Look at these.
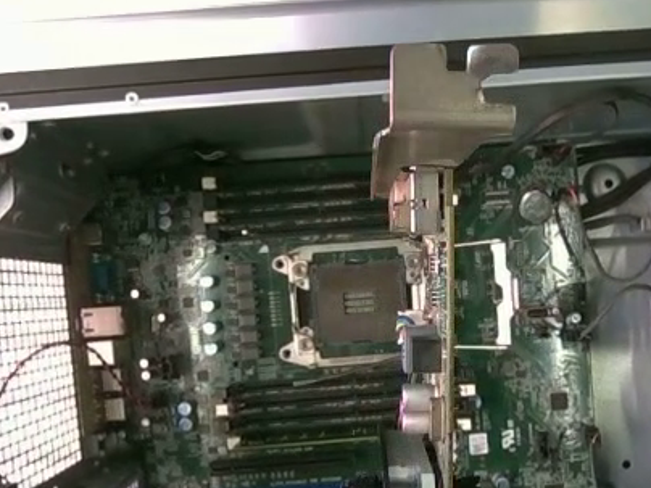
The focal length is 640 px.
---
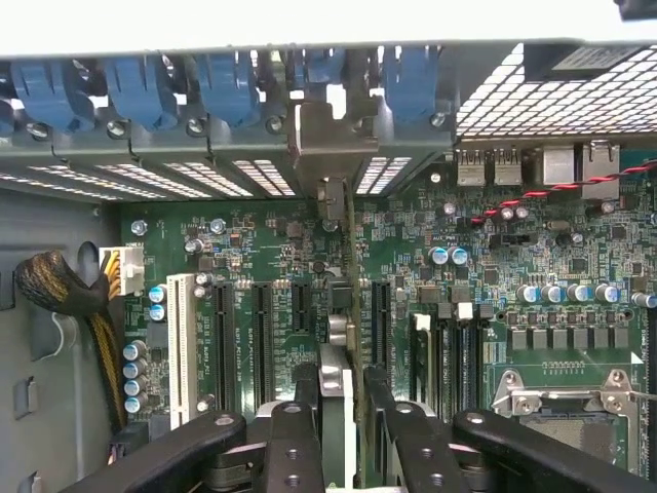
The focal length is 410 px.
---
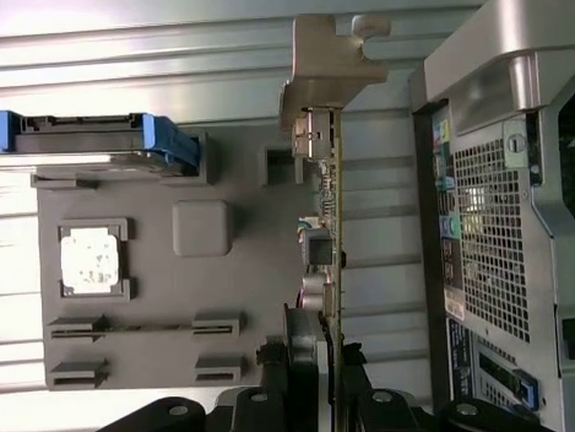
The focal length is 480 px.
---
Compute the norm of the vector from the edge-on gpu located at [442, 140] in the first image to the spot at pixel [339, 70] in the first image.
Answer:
13.5 cm.
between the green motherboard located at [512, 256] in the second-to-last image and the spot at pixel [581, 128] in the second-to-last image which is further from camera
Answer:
The green motherboard located at [512, 256] in the second-to-last image.
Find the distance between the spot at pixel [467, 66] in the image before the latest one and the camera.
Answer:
9.8 cm.
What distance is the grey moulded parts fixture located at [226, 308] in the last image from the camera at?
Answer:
38.7 cm.
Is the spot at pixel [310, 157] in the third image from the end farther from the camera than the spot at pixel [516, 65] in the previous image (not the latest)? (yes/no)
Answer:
Yes.
